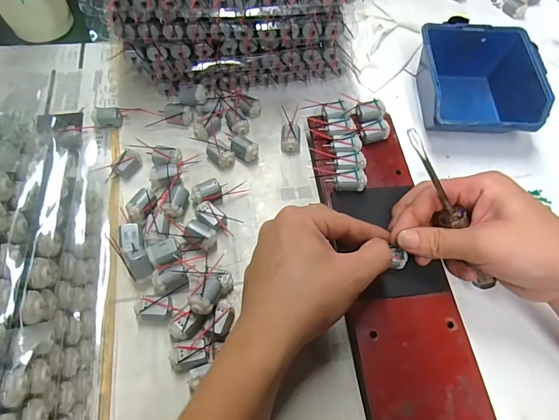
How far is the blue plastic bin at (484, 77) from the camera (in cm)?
39.8
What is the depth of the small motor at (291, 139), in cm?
38.9
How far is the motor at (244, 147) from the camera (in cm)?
37.9
